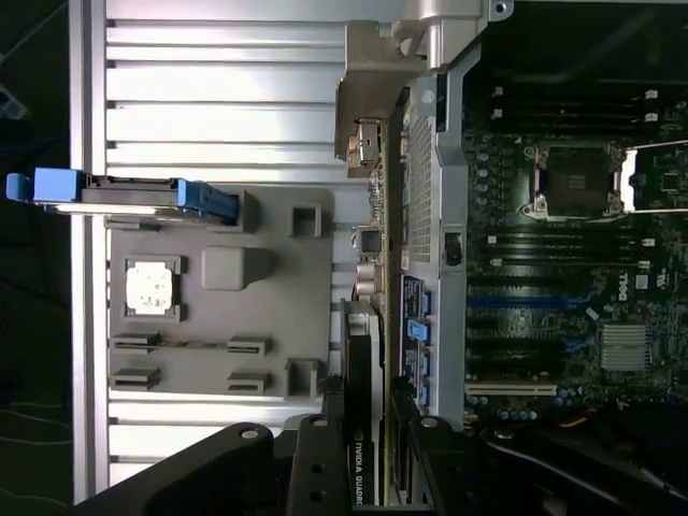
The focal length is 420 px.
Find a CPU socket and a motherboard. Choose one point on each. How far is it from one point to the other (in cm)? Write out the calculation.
CPU socket: at (576, 176), depth ≈ 40.0 cm
Motherboard: at (576, 241), depth ≈ 40.3 cm
Difference in the image plane ≈ 6.1 cm
Depth difference = 40.3 - 40.0 = 0.3 cm
Straight-line distance = √(difference in the image plane² + depth difference²) = √(6.1² + 0.3²) = 6.1 cm
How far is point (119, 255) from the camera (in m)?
0.418
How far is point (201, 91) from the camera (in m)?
0.420
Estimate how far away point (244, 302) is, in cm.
42.0
